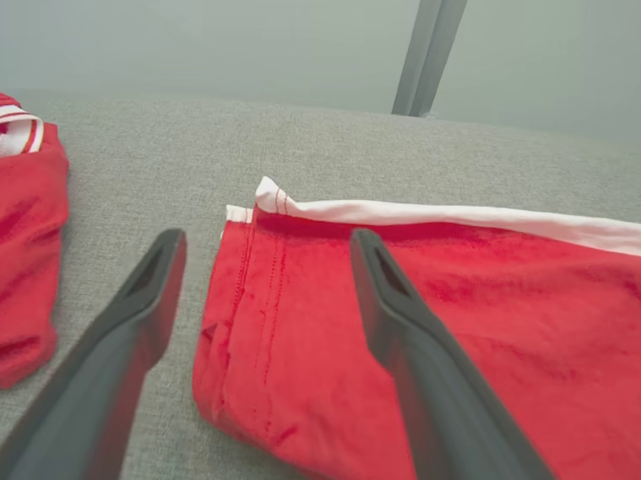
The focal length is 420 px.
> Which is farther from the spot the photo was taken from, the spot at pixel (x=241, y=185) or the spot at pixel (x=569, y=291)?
the spot at pixel (x=241, y=185)
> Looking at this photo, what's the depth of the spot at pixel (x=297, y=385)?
0.154 meters
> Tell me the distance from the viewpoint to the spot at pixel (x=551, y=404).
0.172 meters
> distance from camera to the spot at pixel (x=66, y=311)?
0.177 meters
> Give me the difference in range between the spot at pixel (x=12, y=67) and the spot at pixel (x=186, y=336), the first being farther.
0.435 meters
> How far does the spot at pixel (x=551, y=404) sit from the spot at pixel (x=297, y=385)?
0.098 meters
